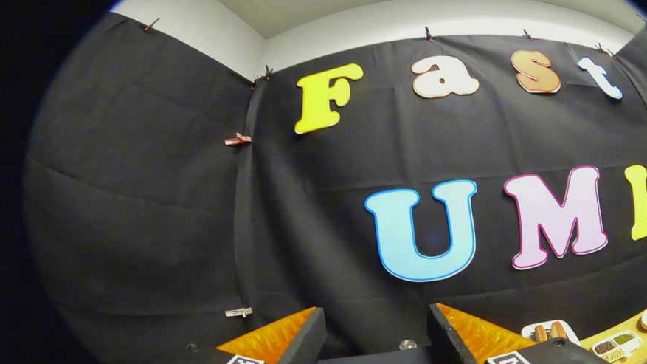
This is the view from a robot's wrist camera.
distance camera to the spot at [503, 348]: 53 millimeters
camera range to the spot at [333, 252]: 674 millimeters
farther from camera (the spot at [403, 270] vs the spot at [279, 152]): the spot at [279, 152]
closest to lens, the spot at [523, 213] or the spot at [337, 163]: the spot at [523, 213]
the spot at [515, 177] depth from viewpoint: 495 millimeters
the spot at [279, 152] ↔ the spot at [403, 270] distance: 627 millimeters
